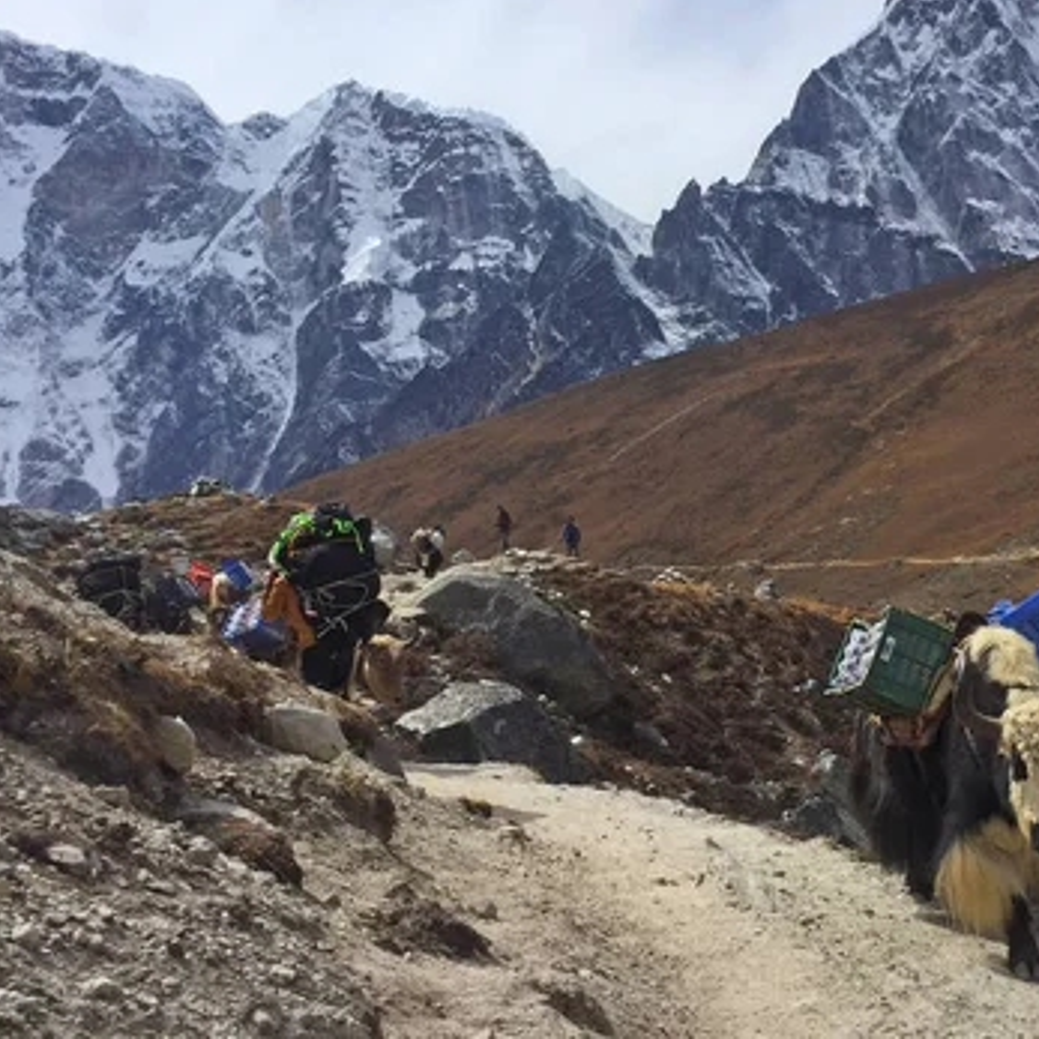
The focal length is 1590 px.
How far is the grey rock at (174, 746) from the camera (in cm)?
781.2
